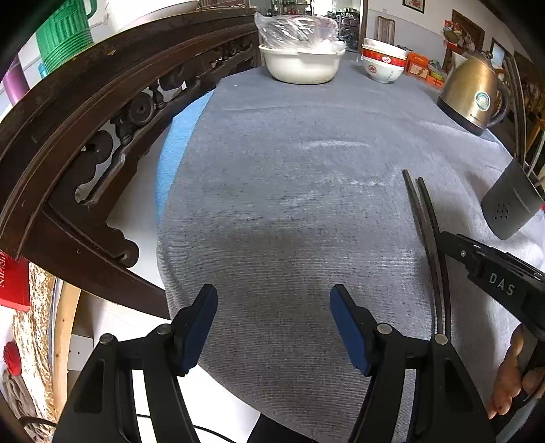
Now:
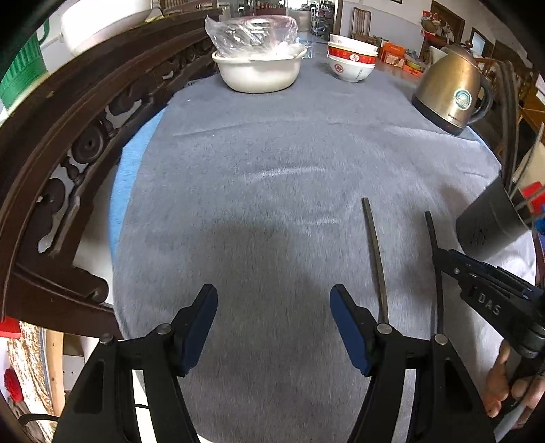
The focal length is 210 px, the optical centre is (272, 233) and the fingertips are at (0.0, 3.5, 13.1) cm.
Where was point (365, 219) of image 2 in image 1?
[407, 187]
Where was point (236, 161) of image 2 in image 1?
[289, 132]
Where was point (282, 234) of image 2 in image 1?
[338, 190]
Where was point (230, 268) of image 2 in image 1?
[291, 215]
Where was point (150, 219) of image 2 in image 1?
[207, 172]
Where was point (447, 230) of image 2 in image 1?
[474, 207]
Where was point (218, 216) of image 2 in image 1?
[277, 172]
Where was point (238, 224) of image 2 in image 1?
[297, 178]
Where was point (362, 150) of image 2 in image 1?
[398, 136]
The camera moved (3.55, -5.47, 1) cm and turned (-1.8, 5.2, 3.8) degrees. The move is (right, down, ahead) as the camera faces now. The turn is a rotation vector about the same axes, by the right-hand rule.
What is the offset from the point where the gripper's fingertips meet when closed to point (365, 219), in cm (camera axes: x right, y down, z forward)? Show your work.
In image 1: (407, 187)
Lens distortion: too large to triangulate
Depth by eye ~ 20.2 cm
Right of the camera ~ 9.7 cm
Down from the camera ~ -1.5 cm
From the fingertips = (right, down, depth) - fingertips = (9.7, -1.5, 20.2) - (0.0, 3.5, 13.1) = (9.7, -5.0, 7.1) cm
Between the fingers? no
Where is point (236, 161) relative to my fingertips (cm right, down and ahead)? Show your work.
In image 1: (289, 132)
Lens distortion: too large to triangulate
Depth by eye ~ 24.1 cm
Right of the camera ~ -4.3 cm
Down from the camera ~ -8.8 cm
From the fingertips = (right, down, depth) - fingertips = (-4.3, -8.8, 24.1) - (0.0, 3.5, 13.1) = (-4.3, -12.3, 11.0) cm
Between the fingers? no
